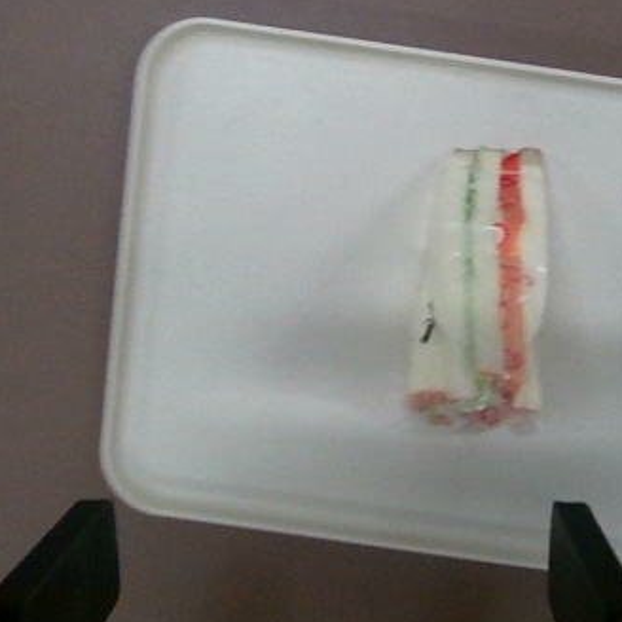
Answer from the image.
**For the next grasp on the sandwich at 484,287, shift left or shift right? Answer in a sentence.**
In the photo, the sandwich at 484,287 is found to the right of the gripper.

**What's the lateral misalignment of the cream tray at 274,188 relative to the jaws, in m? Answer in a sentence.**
The left/right gap between the gripper fingers and the cream tray at 274,188 measures 0.049 m to the left.

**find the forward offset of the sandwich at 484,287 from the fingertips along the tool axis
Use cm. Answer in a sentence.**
To be level with the sandwich at 484,287, the gripper must still advance 23.1 cm.

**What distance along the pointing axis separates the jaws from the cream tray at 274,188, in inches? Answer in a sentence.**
Moving straight along its axis, the tool tip reaches the level of the cream tray at 274,188 after 9.2 in.

